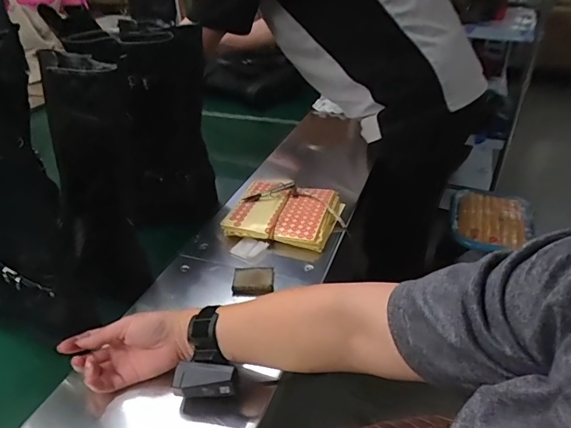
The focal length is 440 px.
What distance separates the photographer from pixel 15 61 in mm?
712

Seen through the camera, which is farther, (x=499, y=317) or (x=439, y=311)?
(x=439, y=311)

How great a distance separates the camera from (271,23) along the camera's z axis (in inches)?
39.51

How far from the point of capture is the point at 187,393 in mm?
477

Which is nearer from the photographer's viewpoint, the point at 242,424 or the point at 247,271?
the point at 242,424

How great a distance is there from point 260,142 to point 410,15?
599 mm

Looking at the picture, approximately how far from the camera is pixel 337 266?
1970 mm

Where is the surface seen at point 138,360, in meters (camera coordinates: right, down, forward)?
(-0.173, 0.172, 0.514)

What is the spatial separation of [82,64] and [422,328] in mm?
540

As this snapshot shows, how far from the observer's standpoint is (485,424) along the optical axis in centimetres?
25.7

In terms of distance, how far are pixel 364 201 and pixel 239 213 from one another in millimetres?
1049

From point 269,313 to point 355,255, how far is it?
1.519 meters

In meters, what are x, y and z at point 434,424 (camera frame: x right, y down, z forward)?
(0.173, 0.244, 0.508)

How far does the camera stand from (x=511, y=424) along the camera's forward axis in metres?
0.240

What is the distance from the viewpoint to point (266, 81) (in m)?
1.295

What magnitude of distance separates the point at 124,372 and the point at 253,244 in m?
0.291

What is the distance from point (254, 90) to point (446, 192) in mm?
1233

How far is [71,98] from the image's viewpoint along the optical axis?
0.525 meters

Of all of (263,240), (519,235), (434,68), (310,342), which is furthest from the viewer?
(519,235)

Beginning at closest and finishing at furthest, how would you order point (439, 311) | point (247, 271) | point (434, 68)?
point (439, 311), point (247, 271), point (434, 68)

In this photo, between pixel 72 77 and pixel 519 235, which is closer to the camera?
pixel 72 77

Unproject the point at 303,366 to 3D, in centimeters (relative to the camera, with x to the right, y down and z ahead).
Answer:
(1.8, 16.0, 45.7)

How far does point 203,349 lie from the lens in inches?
19.45
